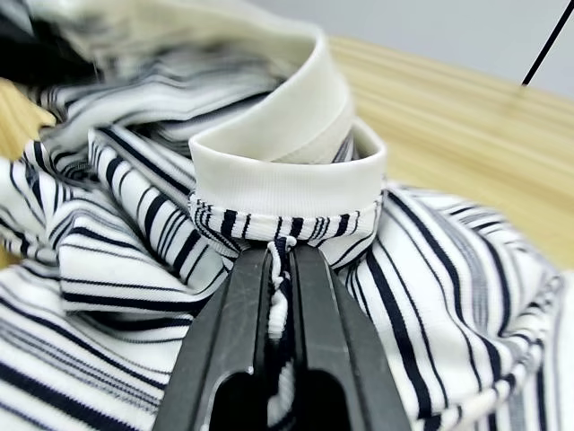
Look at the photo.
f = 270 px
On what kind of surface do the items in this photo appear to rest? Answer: They appear to rest on a light-coloured surface with a wood grain.
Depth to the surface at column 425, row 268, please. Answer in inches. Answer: About 3.9 in from the camera.
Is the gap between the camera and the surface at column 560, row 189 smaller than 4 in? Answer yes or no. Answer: No
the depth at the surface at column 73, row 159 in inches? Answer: Somewhere near 5.2 in.
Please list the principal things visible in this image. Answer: Striped garment, gripper fingers, wood-grain surface
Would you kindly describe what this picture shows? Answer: The dark fingers of a gripper are pinching a white garment with dark stripes just below its white ribbed band.
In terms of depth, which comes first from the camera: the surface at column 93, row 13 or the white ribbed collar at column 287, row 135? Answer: The white ribbed collar at column 287, row 135 is closer.
